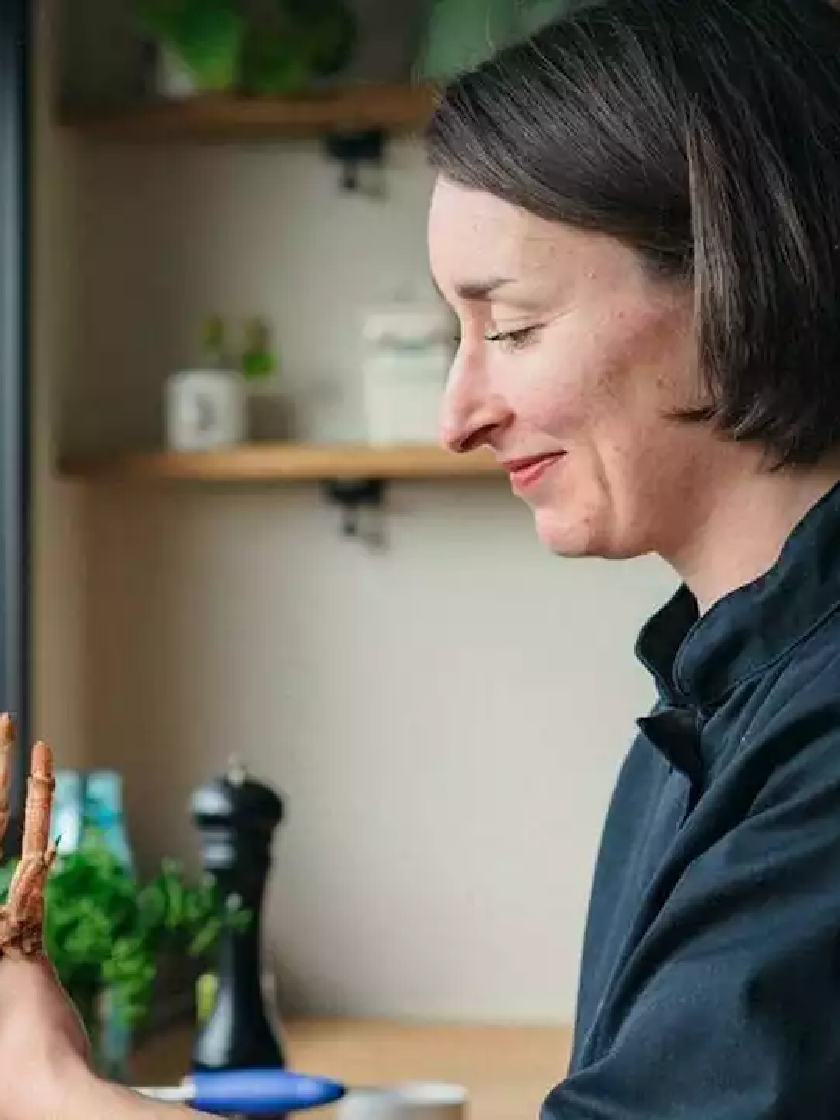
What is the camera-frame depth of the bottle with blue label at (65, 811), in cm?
285.0
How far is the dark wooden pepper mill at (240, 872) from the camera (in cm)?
247.1
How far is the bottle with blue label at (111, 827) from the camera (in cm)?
290.2
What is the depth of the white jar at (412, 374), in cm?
301.0
